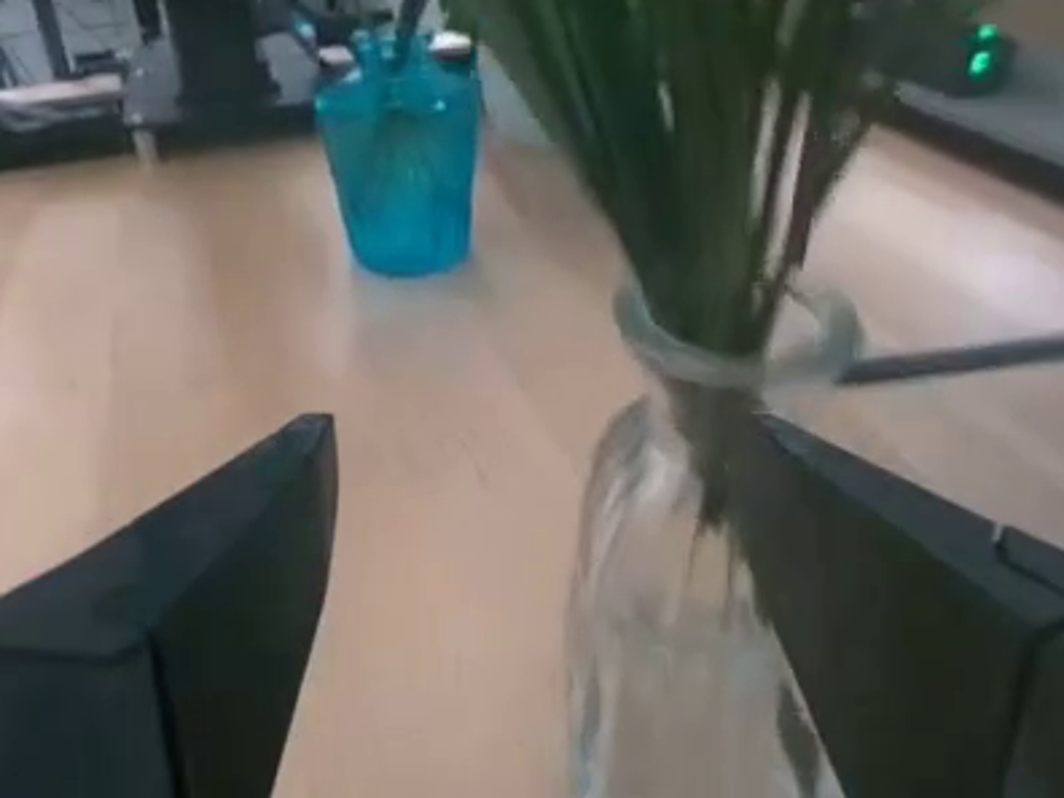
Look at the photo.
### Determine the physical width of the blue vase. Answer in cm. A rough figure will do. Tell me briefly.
Somewhere near 6 centimetres.

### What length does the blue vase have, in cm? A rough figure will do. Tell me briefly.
Somewhere around 9 centimetres.

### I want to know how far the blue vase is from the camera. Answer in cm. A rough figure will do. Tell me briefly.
It's roughly 35 centimetres from the lens.

